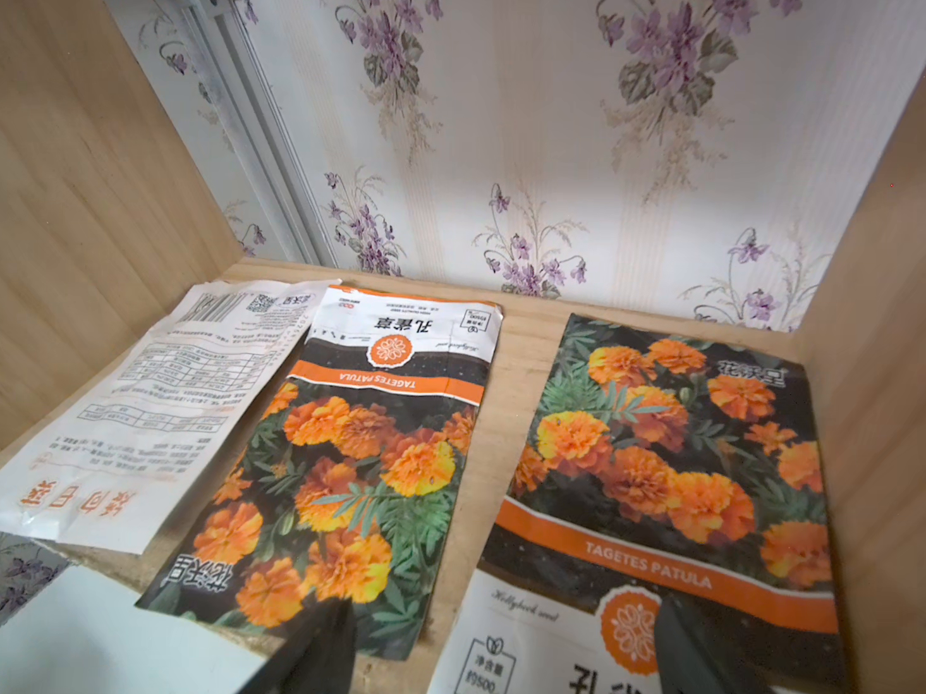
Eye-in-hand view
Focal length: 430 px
(1) Does reaching the seed bag located at (672,474) mean moving the hand left or right? Tell me briefly.
Solution: The answer is right.
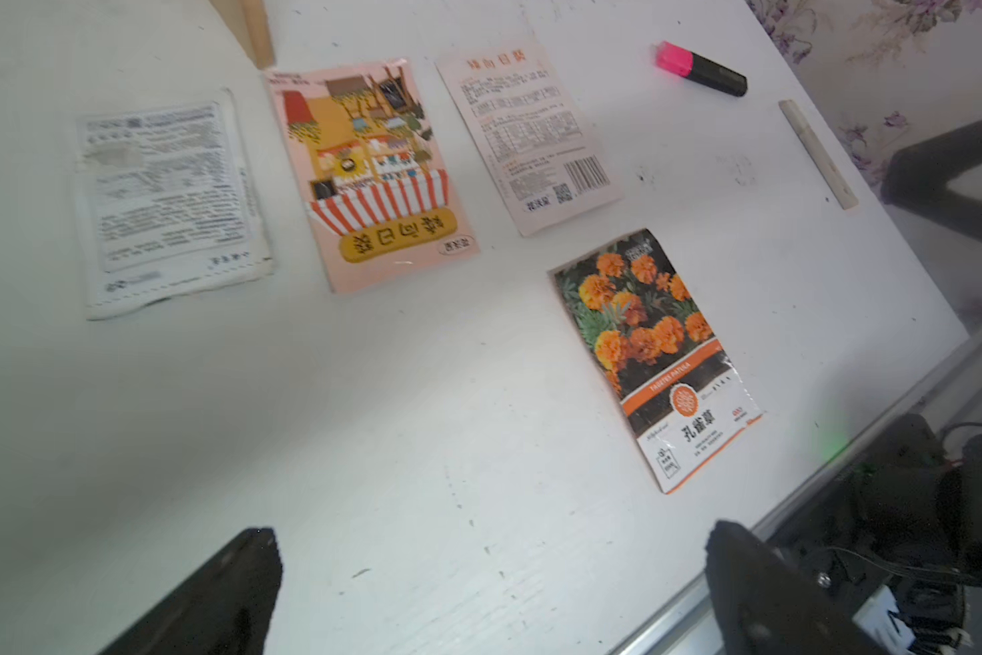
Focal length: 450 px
(2) Does reaching the marigold seed bag located at (652,354) mean moving the hand left or right? Tell me briefly.
Solution: The answer is right.
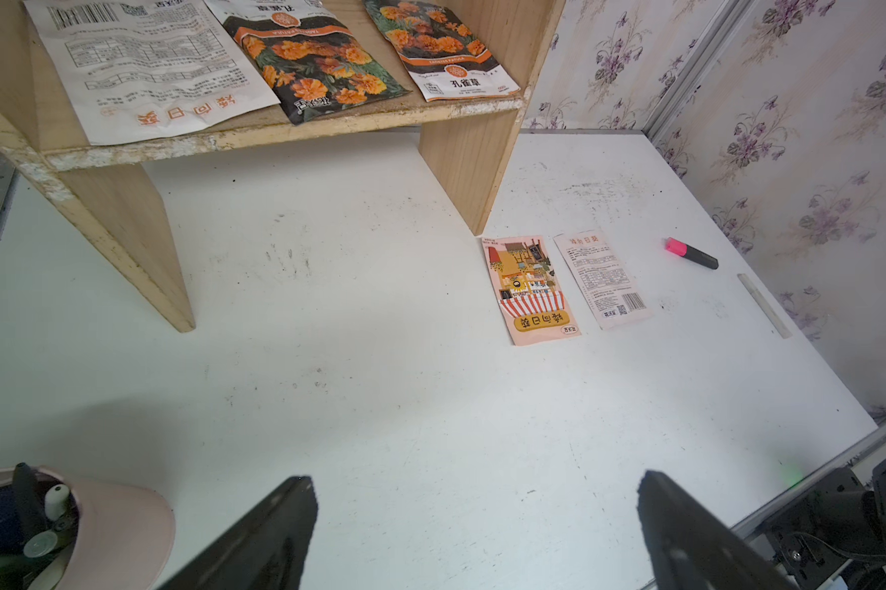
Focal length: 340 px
(3) Does reaching the pen cup located at (105,534) mean moving the hand left or right? Tell me briefly.
Solution: The answer is left.
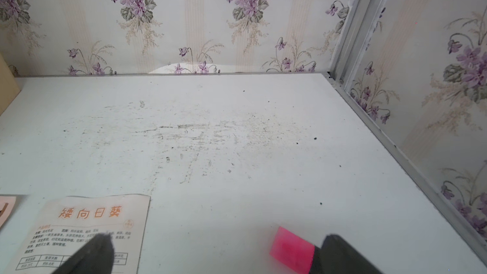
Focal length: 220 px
(4) Does reaching the pale bag located at (94,212) mean moving the hand left or right? Tell me briefly.
Solution: The answer is left.
